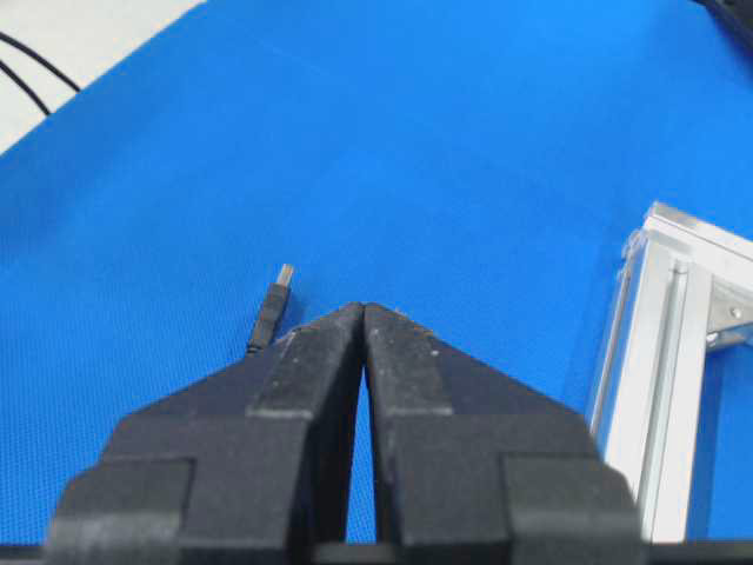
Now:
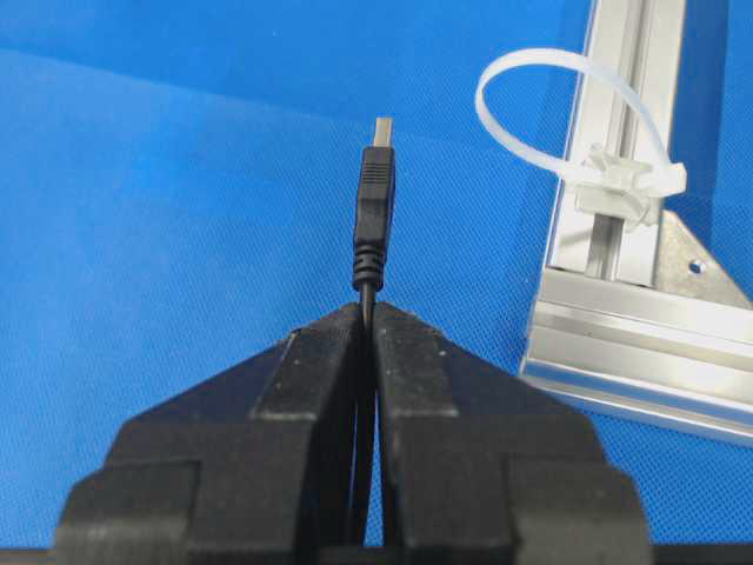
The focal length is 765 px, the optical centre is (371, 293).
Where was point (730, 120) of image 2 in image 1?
out of view
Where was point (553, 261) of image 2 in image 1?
out of view
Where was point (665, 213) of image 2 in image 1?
out of view
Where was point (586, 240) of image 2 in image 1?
out of view
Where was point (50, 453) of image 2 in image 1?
out of view
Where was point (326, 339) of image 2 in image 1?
on the gripper
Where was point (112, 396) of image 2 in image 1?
out of view
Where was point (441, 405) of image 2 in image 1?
on the gripper
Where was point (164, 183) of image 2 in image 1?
out of view
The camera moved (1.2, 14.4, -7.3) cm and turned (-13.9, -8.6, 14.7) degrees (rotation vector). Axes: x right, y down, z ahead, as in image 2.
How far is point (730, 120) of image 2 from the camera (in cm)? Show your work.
In image 1: out of view, so can't triangulate
Depth by eye ≈ 26.9 cm
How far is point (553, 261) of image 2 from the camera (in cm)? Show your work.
In image 1: out of view, so can't triangulate
Depth by eye ≈ 22.0 cm
